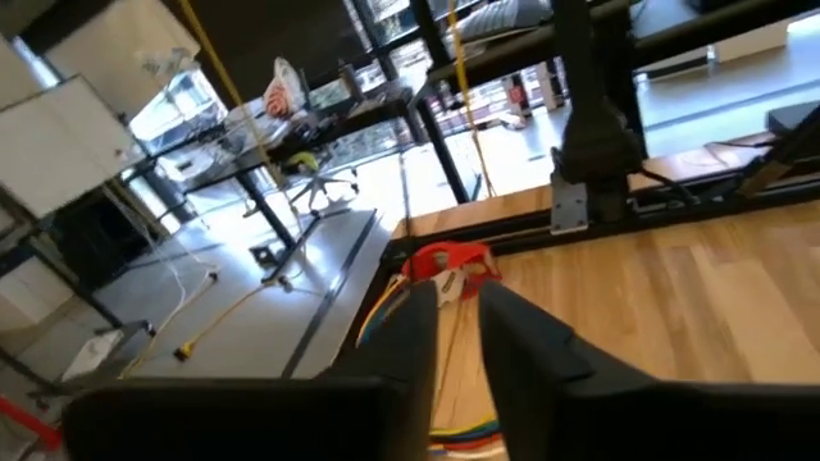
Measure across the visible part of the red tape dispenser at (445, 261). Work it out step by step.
True size ≈ 9.1 cm
Endpoints: (437, 242), (461, 298)
Size in pixels = √((461 - 437)² + (298 - 242)²) = 61 px
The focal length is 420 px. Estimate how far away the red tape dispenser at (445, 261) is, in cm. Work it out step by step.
Depth = focal length × true size / size in pixels = 420 × 9.1 / 61 = 62.7 cm
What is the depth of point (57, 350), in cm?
300.5
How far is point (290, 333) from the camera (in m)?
2.203
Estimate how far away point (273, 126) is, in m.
2.671
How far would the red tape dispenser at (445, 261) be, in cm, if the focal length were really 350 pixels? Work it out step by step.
Depth = focal length × true size / size in pixels = 350 × 9.1 / 61 = 52.2 cm
